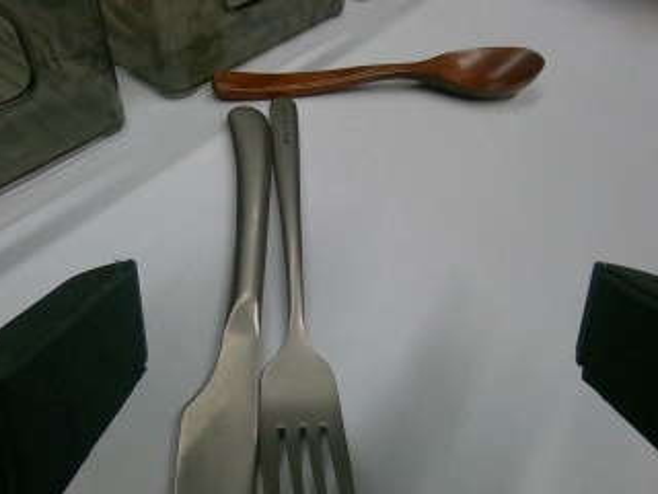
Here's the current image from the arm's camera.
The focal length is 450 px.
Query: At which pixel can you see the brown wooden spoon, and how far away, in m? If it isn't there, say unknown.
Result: column 379, row 73, 0.234 m
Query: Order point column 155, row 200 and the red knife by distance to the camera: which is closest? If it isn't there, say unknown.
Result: unknown
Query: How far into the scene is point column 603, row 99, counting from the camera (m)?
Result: about 0.273 m
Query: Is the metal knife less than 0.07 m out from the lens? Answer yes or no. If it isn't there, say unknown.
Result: no
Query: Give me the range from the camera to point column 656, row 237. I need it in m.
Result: about 0.201 m
